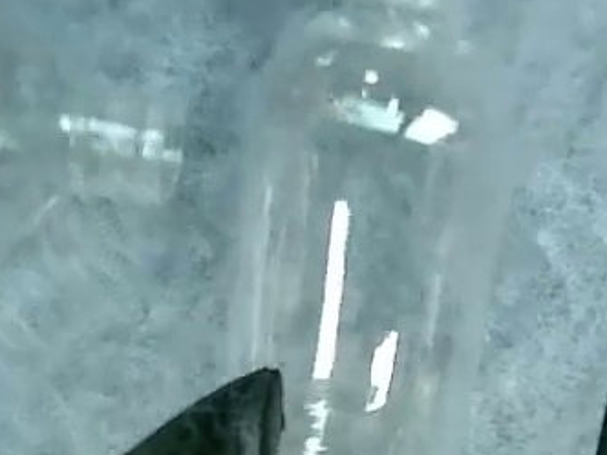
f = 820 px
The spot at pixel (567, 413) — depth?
It's roughly 16.1 cm from the lens.
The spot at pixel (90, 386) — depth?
It's roughly 16.5 cm from the lens.
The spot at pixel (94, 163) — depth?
It's roughly 15.0 cm from the lens.
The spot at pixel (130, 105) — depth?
It's roughly 14.6 cm from the lens.
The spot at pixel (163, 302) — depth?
It's roughly 15.8 cm from the lens.
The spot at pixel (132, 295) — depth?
It's roughly 15.8 cm from the lens.
